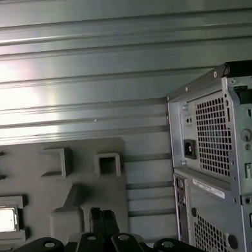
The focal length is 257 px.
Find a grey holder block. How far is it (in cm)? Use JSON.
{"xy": [47, 193], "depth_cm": 36.2}
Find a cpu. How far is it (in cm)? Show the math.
Position in the image: (5, 220)
Opposite edges: (5, 207), (5, 231)
Apparent size = 231 − 207 = 24 px
Real size ≈ 3.3 cm
Distance from the camera = focal length × real size / apparent size = 257 × 3.3 / 24 = 35.3 cm
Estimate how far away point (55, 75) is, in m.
0.37
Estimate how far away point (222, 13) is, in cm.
35.8
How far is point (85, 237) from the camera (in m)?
0.12
